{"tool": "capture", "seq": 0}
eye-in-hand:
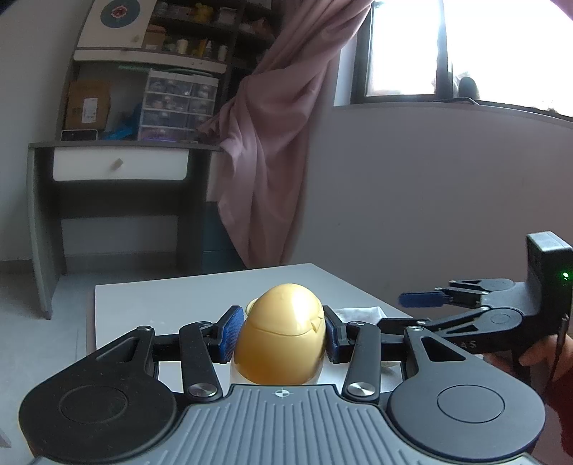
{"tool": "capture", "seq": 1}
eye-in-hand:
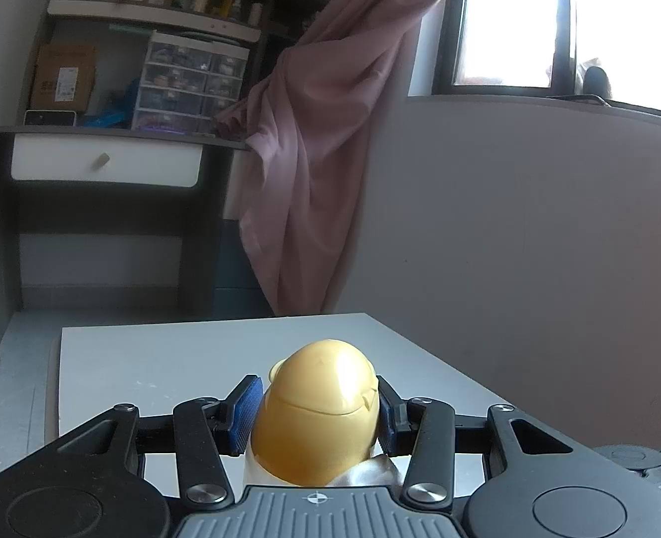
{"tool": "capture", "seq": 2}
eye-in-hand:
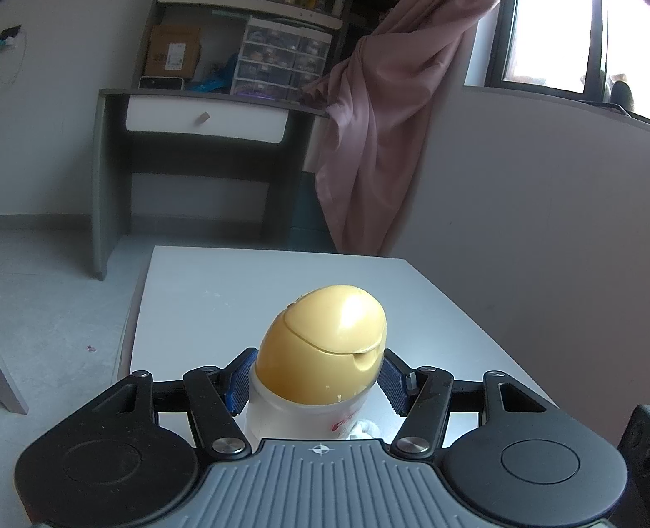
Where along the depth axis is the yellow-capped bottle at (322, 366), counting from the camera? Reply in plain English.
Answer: 9.8 centimetres or so.
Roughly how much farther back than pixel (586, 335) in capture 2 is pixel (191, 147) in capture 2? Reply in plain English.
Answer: I'd say 82.1 centimetres.
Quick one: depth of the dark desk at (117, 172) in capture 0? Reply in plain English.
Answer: It's about 82.7 centimetres away.
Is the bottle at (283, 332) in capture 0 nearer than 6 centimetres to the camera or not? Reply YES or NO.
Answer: NO
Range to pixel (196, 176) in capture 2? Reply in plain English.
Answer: The camera is 142.3 centimetres from pixel (196, 176) in capture 2.
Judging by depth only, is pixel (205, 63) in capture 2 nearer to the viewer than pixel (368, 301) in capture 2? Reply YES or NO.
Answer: NO
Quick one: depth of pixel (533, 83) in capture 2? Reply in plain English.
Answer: Approximately 73.3 centimetres.
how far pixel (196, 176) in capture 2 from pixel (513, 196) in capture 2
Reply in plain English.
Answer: I'd say 135.5 centimetres.
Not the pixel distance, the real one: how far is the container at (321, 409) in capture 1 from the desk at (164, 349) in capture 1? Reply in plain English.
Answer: My estimate is 27.9 centimetres.
